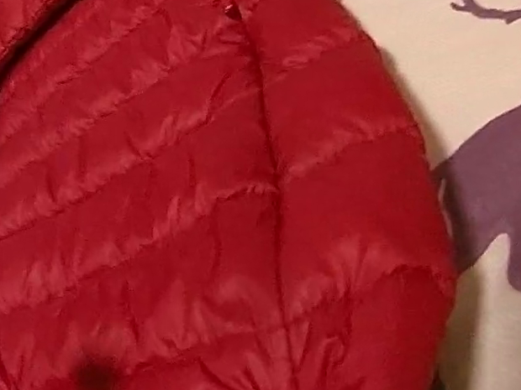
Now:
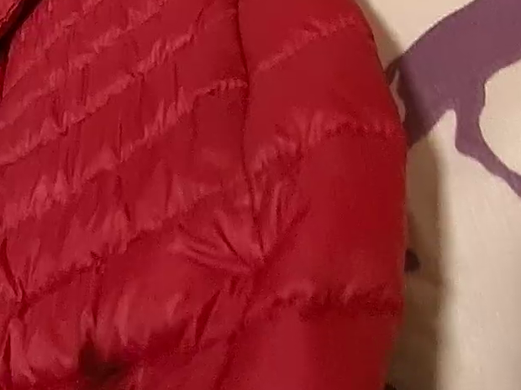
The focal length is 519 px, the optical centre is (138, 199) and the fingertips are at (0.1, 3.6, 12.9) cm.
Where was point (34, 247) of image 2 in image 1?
[28, 344]
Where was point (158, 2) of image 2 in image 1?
[166, 67]
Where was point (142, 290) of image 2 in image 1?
out of view
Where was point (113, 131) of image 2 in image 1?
[117, 220]
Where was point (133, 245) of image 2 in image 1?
[143, 370]
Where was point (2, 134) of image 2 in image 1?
out of view
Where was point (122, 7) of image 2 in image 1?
[124, 67]
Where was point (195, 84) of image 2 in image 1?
[215, 182]
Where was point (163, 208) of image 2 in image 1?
[180, 335]
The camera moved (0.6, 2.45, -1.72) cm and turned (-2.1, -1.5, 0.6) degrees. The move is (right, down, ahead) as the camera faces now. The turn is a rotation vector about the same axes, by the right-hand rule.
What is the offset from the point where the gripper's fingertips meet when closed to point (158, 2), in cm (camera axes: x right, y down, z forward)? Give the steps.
Same point in image 1: (166, 67)
Lens distortion: too large to triangulate
Depth by eye ≈ 19.6 cm
Right of the camera ≈ 0.8 cm
Down from the camera ≈ -7.8 cm
From the fingertips = (right, down, depth) − fingertips = (0.8, -7.8, 19.6) − (0.1, 3.6, 12.9) = (0.7, -11.4, 6.7) cm
Between the fingers? no
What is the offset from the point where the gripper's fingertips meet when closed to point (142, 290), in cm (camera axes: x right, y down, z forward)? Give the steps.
Same point in image 1: out of view, so can't triangulate
Depth by eye ≈ 12.4 cm
Right of the camera = (x − centre x) × depth ÷ focal length = (142 − 138) × 12.4 ÷ 519 = 0.1 cm
Down from the camera = (y − centre y) × depth ÷ focal length = (290 − 199) × 12.4 ÷ 519 = 2.2 cm
From the fingertips = (right, down, depth) − fingertips = (0.1, 2.2, 12.4) − (0.1, 3.6, 12.9) = (0.0, -1.4, -0.5) cm
Between the fingers? maybe
